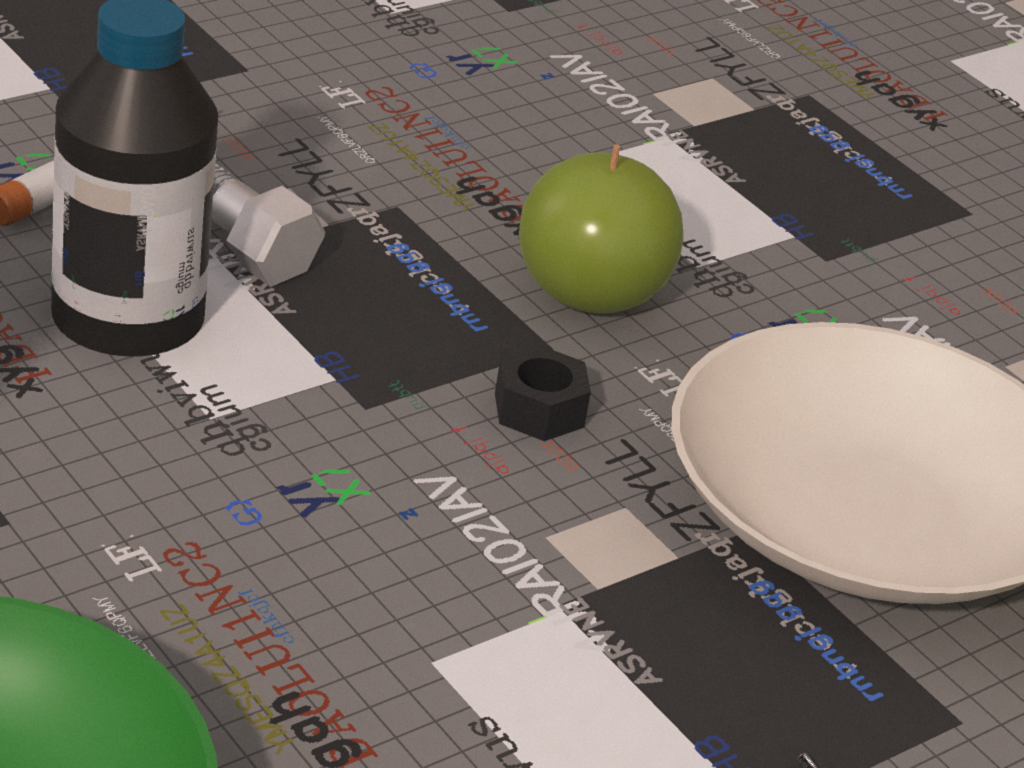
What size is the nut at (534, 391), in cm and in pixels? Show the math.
True span ≈ 3.5 cm
Opposite edges: (496, 384), (588, 401)
Apparent span = √((588 − 496)² + (401 − 384)²) = 94 px
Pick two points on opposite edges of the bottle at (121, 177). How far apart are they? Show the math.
True span ≈ 5.7 cm
Opposite edges: (54, 175), (213, 180)
Apparent span = √((213 − 54)² + (180 − 175)²) = 159 px
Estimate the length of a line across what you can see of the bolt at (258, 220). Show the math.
True span ≈ 3.3 cm
Opposite edges: (235, 255), (282, 186)
Apparent span = √((282 − 235)² + (255 − 186)²) = 83 px
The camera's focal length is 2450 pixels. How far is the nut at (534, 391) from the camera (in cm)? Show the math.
Distance from the camera = focal length × true span ÷ apparent span = 2450 × 3.5 ÷ 94 = 91.2 cm
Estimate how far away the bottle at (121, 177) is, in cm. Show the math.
Distance from the camera = focal length × true span ÷ apparent span = 2450 × 5.7 ÷ 159 = 87.8 cm
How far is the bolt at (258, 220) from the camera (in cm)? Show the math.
Distance from the camera = focal length × true span ÷ apparent span = 2450 × 3.3 ÷ 83 = 97.4 cm
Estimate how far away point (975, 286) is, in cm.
102.4
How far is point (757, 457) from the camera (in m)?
0.902
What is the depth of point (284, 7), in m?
1.139
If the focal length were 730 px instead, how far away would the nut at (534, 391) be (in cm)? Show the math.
Distance from the camera = focal length × true span ÷ apparent span = 730 × 3.5 ÷ 94 = 27.2 cm
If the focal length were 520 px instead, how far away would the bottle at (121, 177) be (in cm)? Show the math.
Distance from the camera = focal length × true span ÷ apparent span = 520 × 5.7 ÷ 159 = 18.6 cm
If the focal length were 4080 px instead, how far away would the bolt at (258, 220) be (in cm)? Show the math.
Distance from the camera = focal length × true span ÷ apparent span = 4080 × 3.3 ÷ 83 = 162.2 cm
